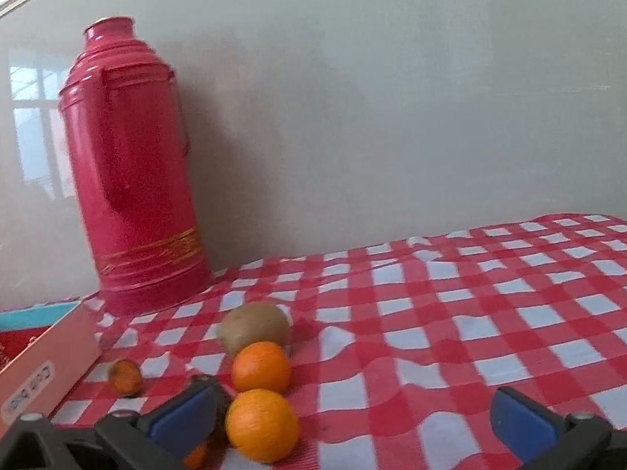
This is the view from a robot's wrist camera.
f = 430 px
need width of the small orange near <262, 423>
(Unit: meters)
0.040 m
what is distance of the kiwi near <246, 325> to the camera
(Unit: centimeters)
30.3 cm
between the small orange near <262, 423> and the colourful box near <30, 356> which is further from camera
The colourful box
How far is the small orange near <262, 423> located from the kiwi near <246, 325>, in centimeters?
11.5 cm
